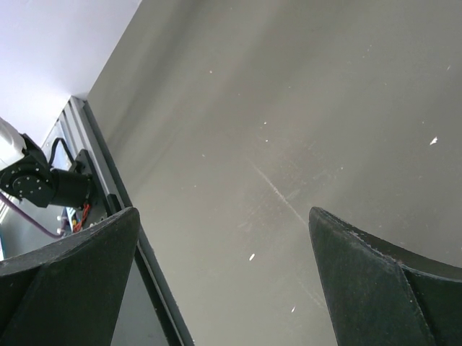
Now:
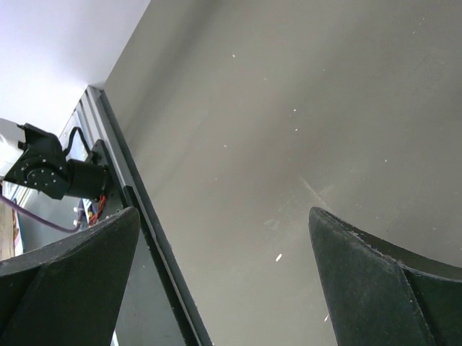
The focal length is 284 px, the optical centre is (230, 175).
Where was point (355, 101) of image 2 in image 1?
[316, 114]
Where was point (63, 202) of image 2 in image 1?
[47, 211]
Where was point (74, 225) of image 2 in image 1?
[58, 233]
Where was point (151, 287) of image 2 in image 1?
[134, 291]
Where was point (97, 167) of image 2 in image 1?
[81, 176]
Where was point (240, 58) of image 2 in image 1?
[217, 74]
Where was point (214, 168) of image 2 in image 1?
[193, 176]
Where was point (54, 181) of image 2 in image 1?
[39, 188]
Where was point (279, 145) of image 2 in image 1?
[251, 154]
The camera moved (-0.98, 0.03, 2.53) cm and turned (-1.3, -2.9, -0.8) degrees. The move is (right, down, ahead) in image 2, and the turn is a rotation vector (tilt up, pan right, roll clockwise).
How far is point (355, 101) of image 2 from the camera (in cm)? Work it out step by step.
In image 1: (316, 114)
Lens distortion: small
Without the rotation = (316, 114) rotated by (1.3, 2.9, 0.8) degrees = (333, 107)
Parallax in x = 333 − 355 = -22 px
Pixels from centre = 333 − 230 = 103 px
Depth = (focal length × move right − pixels from centre × move ahead) / parallax = (284 × (-0.98) − 103 × 2.53) / (-22) = (-278.32 − 260.59) / (-22) = -538.91 / (-22) = 24.5 cm
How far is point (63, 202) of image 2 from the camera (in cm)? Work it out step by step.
In image 1: (47, 211)
Lens distortion: small
Without the rotation = (47, 211) rotated by (1.3, 2.9, 0.8) degrees = (67, 201)
Parallax in x = 67 − 63 = 4 px, too small to triangulate
Estimated depth ≈ 61.4 cm
